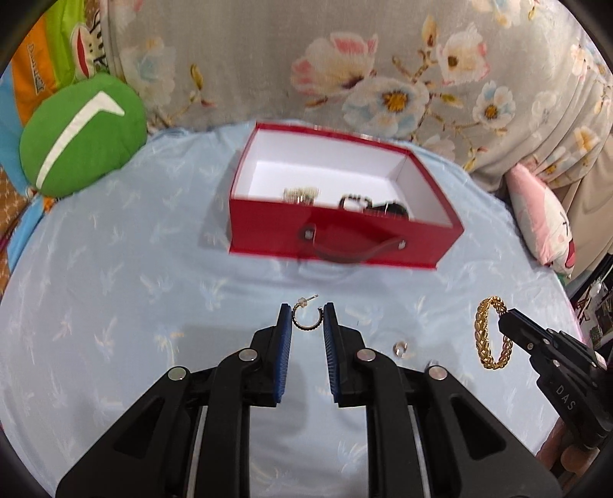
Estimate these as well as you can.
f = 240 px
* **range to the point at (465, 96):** 41.7 cm
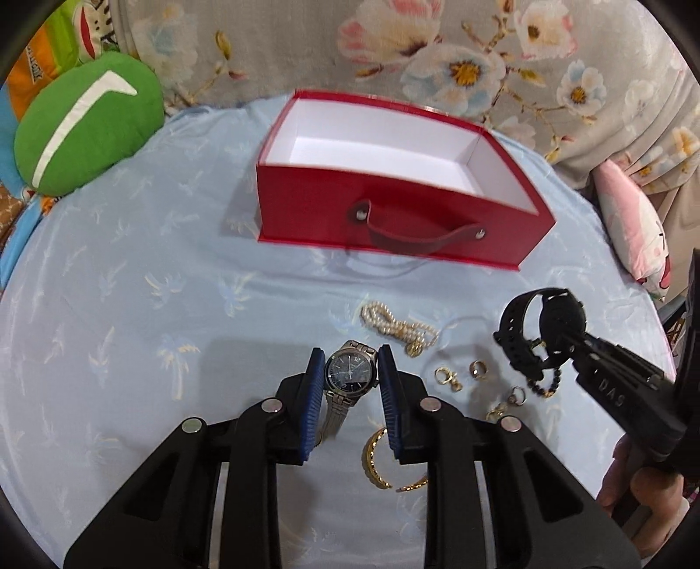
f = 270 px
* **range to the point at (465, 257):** 29.6 cm
